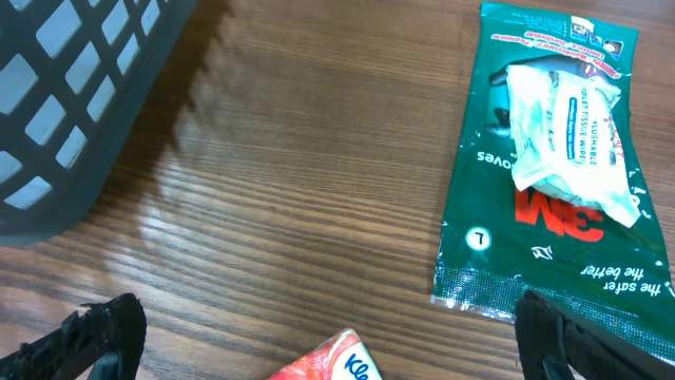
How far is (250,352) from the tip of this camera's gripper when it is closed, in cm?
11.6

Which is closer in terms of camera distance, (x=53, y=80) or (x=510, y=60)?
(x=53, y=80)

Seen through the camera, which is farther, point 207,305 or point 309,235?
point 309,235

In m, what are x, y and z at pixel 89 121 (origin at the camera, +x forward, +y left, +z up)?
(0.186, 0.137, 0.038)

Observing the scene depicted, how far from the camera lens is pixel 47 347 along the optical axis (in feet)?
0.213

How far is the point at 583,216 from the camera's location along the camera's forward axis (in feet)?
0.725

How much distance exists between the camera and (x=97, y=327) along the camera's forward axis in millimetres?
73

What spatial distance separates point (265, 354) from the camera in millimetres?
186

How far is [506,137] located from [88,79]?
265 mm

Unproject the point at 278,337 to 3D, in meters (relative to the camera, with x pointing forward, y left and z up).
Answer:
(0.191, 0.033, -0.082)

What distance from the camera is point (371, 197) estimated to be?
23.5 centimetres

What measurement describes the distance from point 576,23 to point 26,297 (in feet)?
1.502

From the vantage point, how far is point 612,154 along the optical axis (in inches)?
8.17

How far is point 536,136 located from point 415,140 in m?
0.081

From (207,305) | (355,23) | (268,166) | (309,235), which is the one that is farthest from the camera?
(355,23)

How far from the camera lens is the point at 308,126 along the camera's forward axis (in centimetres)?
25.8

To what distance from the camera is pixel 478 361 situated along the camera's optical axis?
193 mm

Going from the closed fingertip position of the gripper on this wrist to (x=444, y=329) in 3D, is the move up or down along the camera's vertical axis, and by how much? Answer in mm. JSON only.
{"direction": "down", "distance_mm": 48}

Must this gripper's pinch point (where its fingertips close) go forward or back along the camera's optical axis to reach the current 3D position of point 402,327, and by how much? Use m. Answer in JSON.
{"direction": "forward", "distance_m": 0.103}

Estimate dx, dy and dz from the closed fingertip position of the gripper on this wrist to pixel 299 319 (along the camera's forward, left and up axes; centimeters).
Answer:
(10.0, 2.1, -4.0)

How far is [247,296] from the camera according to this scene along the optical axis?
7.84 inches

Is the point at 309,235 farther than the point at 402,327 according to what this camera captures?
Yes

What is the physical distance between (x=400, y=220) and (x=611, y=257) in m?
0.131

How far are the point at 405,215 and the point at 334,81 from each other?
0.128 meters

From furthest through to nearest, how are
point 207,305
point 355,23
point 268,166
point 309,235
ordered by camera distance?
point 355,23 > point 268,166 > point 309,235 > point 207,305

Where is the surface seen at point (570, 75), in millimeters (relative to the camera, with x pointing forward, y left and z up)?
(242, -166, 82)

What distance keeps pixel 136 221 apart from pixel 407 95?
21.9 cm
